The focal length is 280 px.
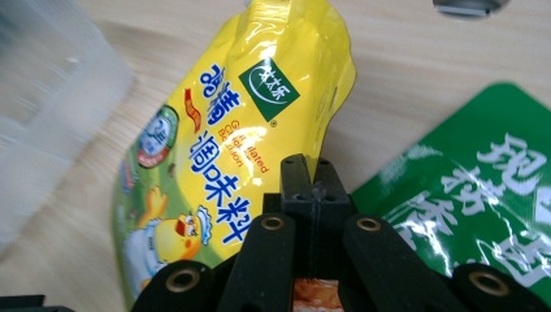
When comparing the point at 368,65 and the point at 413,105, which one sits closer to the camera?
the point at 413,105

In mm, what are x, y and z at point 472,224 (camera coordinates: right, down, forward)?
(97, 33, 138)

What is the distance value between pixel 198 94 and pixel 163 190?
5.7cm

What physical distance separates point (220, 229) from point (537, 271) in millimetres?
139

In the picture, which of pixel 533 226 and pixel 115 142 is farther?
pixel 115 142

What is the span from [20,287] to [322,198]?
27.3 centimetres

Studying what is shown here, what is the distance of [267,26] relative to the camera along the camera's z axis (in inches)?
5.15

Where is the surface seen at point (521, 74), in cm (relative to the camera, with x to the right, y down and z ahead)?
(14.9, -4.9, 16.9)

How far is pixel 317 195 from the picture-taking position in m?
0.077

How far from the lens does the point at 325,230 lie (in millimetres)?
75

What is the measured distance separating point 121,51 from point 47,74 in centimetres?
10.1

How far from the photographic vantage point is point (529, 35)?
17.8 cm

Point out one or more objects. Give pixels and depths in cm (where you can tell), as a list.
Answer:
- clear plastic container (44, 111)
- green pack (474, 189): 14.4 cm

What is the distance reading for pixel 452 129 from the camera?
15.8 centimetres

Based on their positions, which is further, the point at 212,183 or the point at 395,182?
the point at 395,182

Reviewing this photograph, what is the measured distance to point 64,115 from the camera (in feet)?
0.763

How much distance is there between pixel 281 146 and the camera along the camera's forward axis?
11.0cm

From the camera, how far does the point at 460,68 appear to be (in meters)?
0.183
